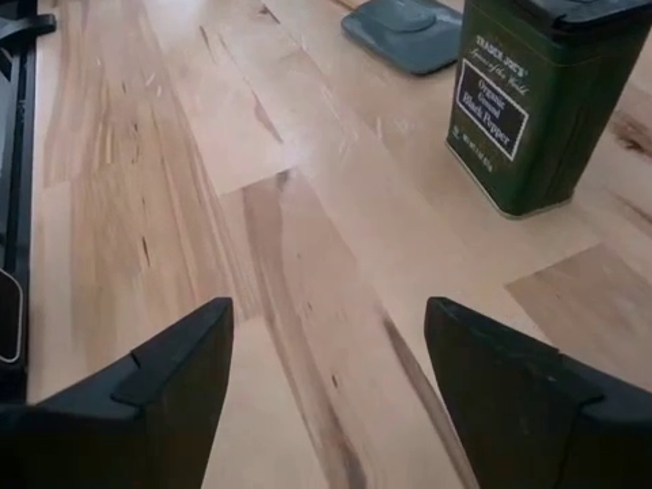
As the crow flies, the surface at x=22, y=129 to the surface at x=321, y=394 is 27.1 centimetres.
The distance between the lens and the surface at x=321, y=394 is 15.2 centimetres.
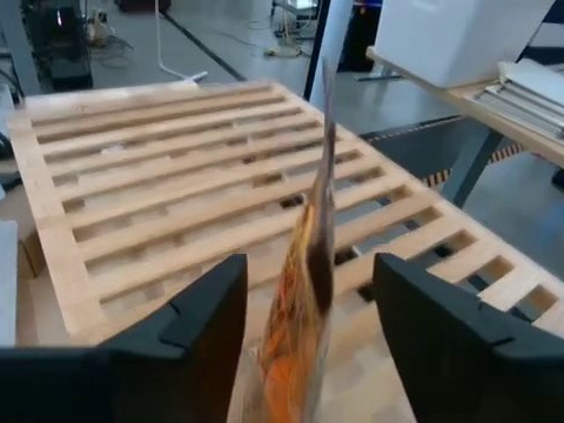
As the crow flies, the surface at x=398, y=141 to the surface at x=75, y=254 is 220.3 centimetres.
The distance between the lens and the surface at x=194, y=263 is 20.1 centimetres.
